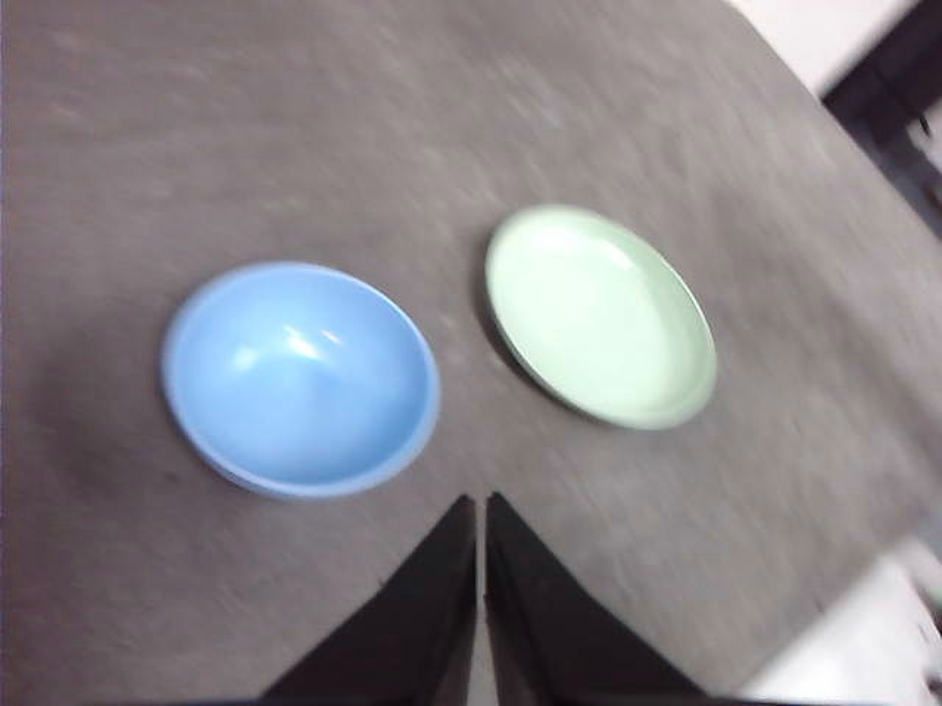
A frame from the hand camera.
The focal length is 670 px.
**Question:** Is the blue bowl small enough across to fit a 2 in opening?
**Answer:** no

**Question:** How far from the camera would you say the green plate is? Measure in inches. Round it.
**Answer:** about 21 in

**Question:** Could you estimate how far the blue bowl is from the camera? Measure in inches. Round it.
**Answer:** about 15 in

